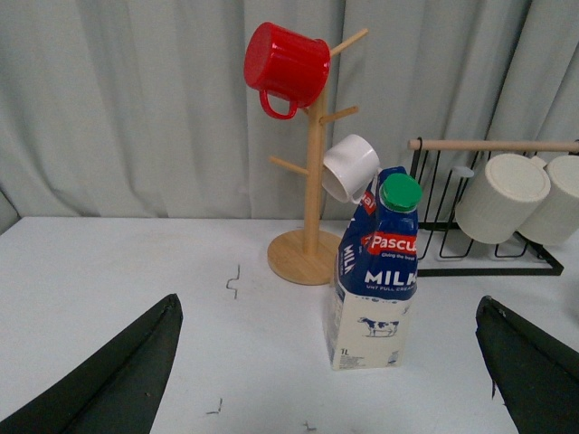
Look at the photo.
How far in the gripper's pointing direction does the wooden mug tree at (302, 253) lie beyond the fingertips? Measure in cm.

Approximately 36.4 centimetres.

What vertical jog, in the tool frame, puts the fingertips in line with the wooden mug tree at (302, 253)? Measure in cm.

The TCP, moving up or down in the tool frame to center on the wooden mug tree at (302, 253), needs to go 23.9 centimetres down.

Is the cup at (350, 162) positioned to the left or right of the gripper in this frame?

Right.

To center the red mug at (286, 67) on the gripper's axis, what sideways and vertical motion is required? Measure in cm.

Move 1.1 centimetres left and 2.4 centimetres up to align with the red mug at (286, 67).

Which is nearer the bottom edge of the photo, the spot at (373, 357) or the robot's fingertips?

The spot at (373, 357) is closer to the bottom edge than the robot's fingertips.

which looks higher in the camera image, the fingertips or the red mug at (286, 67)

The red mug at (286, 67) is higher in the camera image.

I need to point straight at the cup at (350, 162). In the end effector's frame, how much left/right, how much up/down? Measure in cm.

The alignment correction needed for the cup at (350, 162) in the gripper's own frame is 7.1 centimetres right and 9.7 centimetres down.

